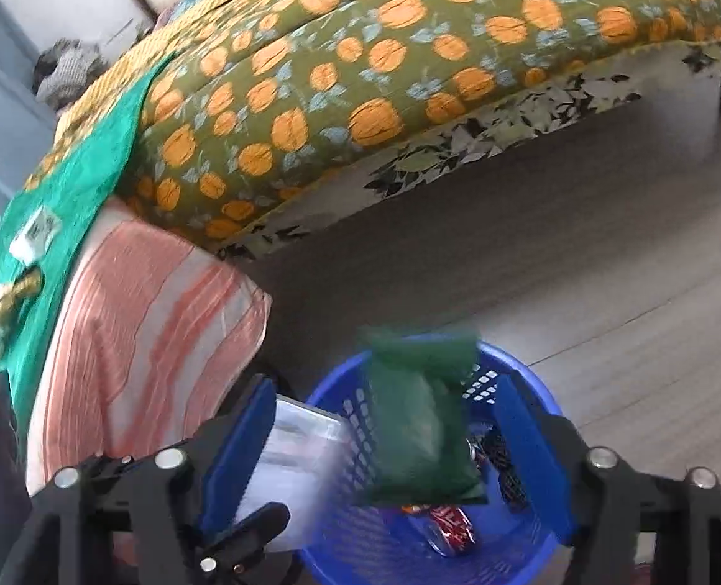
Looking at this photo, what's the depth of the spot at (x=140, y=202)? Use a full sentence. -> The spot at (x=140, y=202) sits 16.9 in from the camera.
What's the depth of the spot at (x=680, y=392) in this frame? Use a full sentence. -> In camera coordinates, the spot at (x=680, y=392) has a depth of 15.1 in.
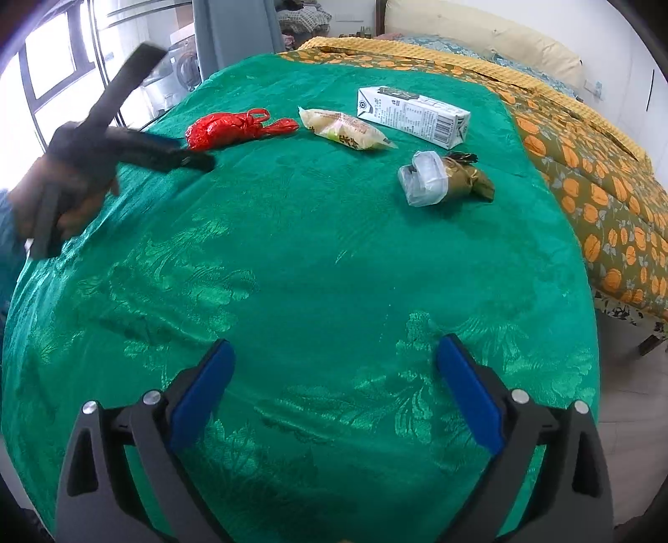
Looking at this photo, what's the depth of the spot at (x=488, y=355)? Use a full sentence. -> The spot at (x=488, y=355) sits 3.9 in from the camera.
What's the depth of the spot at (x=436, y=424) in this frame? Use a full sentence. -> In camera coordinates, the spot at (x=436, y=424) has a depth of 3.4 in.
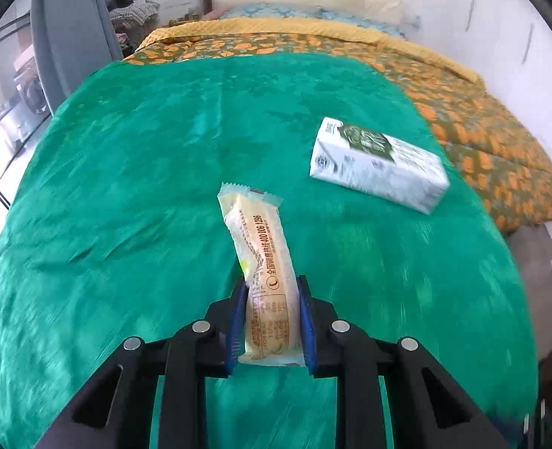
Looking at this photo, what's the depth of the spot at (x=443, y=296)? Use a full sentence. -> The spot at (x=443, y=296) sits 5.4 in from the camera.
What's the depth of the spot at (x=265, y=207) in this frame? Use a full sentence. -> In camera coordinates, the spot at (x=265, y=207) has a depth of 4.9 in.
